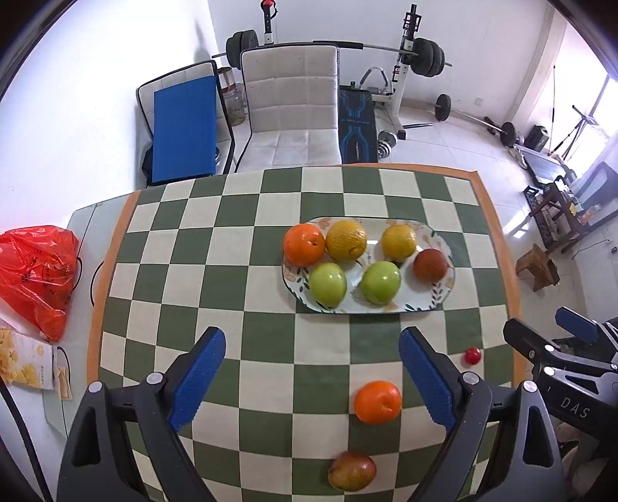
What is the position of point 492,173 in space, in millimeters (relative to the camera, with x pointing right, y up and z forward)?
(1560, 764, 1484)

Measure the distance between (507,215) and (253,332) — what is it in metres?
1.897

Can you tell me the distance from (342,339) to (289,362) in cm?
8.4

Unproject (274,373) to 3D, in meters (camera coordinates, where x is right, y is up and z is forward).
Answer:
(-0.053, -0.161, 0.312)

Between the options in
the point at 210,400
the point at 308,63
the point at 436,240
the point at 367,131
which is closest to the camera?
the point at 210,400

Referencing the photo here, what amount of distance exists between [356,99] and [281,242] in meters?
1.655

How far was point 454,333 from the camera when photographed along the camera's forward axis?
1.066 ft

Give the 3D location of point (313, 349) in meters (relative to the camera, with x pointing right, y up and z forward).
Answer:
(0.004, -0.126, 0.326)

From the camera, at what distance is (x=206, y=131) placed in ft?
2.521

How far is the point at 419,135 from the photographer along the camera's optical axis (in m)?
1.627

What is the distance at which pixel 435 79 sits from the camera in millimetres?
1500

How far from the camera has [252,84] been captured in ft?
2.516

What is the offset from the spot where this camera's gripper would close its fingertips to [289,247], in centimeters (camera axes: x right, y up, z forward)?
(-3.0, 5.5, 19.7)

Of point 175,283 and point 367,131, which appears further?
point 367,131

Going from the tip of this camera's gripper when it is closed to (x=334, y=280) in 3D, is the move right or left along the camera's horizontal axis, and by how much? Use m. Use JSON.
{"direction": "right", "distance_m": 0.031}

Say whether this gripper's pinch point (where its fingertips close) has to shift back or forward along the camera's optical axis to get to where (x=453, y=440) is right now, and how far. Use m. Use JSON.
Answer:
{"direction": "back", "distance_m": 0.087}

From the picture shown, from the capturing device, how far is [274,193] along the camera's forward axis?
0.438 meters

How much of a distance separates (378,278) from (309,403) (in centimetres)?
20.2

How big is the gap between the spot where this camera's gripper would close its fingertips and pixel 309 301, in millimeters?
202

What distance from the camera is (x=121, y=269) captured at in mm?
381

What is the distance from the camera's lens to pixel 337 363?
0.317 m

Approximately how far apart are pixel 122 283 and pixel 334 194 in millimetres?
465

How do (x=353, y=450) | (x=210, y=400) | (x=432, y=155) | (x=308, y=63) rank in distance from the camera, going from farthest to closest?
1. (x=432, y=155)
2. (x=308, y=63)
3. (x=210, y=400)
4. (x=353, y=450)

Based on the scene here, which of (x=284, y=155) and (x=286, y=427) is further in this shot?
(x=284, y=155)

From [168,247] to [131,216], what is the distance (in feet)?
0.567

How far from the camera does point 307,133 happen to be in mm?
959

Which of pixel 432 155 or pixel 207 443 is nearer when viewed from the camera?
pixel 207 443
